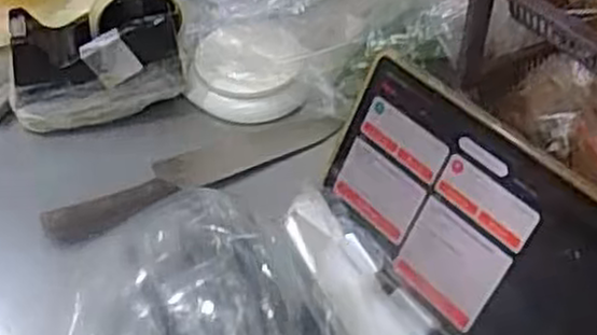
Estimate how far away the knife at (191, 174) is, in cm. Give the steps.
Opposite edges: (44, 234), (329, 118)
Actual size across the view ≈ 28.1 cm
Apparent size = √((329 - 44)² + (234 - 118)²) = 308 px
Focal length ≈ 800 px
Distance = focal length × actual size / apparent size = 800 × 28.1 / 308 = 73.0 cm
